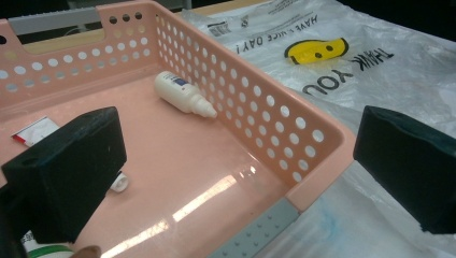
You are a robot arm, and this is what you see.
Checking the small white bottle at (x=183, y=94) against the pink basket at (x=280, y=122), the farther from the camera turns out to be the small white bottle.
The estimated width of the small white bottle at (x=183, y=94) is 1 inch.
